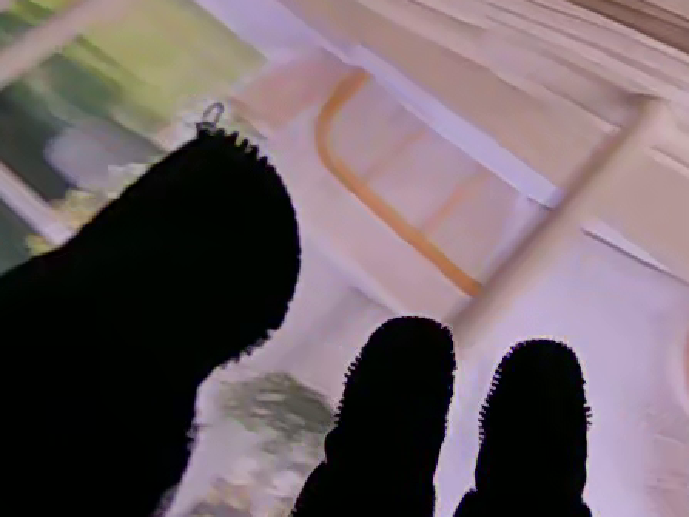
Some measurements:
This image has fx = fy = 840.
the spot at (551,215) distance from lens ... 33.3 cm
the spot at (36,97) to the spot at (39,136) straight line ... 3.1 cm
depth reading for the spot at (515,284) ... 32.1 cm
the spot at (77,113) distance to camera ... 58.0 cm
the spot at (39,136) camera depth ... 57.1 cm
